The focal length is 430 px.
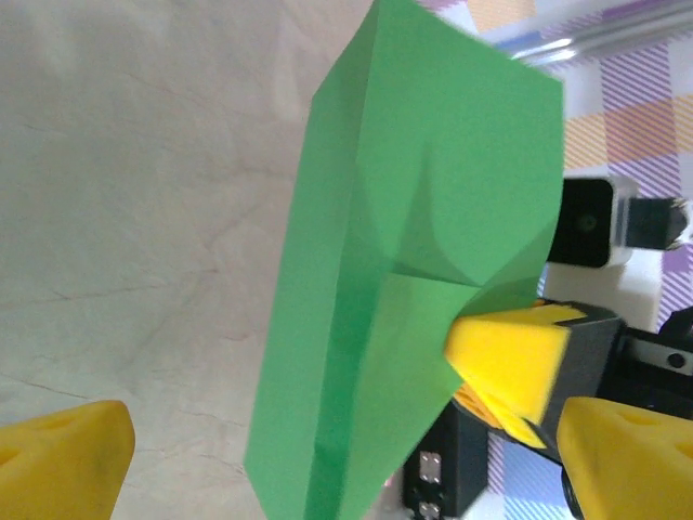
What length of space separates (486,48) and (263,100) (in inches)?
8.56

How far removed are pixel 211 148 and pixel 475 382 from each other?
22.9 centimetres

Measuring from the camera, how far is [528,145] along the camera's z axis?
0.552 feet

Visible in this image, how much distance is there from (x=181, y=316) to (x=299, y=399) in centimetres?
14.4

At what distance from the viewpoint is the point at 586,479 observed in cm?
8.4

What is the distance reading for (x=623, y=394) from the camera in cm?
16.9

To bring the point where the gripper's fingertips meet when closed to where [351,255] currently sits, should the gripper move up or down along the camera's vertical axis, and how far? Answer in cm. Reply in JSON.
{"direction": "up", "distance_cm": 3.7}

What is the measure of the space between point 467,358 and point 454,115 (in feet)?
0.283

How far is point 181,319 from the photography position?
0.260 meters

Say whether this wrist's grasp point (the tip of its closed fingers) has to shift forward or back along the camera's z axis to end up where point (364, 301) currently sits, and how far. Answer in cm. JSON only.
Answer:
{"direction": "forward", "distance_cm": 4.2}

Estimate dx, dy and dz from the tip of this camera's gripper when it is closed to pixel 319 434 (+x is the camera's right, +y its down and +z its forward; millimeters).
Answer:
(-7, 18, 37)

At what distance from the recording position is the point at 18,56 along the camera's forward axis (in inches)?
7.54

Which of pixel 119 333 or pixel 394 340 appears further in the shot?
pixel 119 333

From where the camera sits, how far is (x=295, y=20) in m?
0.383

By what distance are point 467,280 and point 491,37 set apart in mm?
682

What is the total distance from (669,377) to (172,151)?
27.7cm

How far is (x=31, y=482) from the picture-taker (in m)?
0.065

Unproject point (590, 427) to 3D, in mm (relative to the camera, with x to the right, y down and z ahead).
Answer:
(49, 32, 82)

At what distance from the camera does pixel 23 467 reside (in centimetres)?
6.4

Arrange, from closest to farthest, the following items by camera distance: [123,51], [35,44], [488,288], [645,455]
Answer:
[645,455] < [488,288] < [35,44] < [123,51]

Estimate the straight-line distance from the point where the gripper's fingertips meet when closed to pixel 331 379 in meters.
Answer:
0.039

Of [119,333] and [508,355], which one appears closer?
[508,355]

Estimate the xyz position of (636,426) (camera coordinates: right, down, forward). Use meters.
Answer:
(0.052, 0.029, 0.074)

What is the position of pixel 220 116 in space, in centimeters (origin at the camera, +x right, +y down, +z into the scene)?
(-8.4, -10.2, 29.7)

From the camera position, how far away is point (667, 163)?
2.044 feet

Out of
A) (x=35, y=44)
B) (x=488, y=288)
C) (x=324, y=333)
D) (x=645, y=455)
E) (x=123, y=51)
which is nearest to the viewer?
(x=645, y=455)
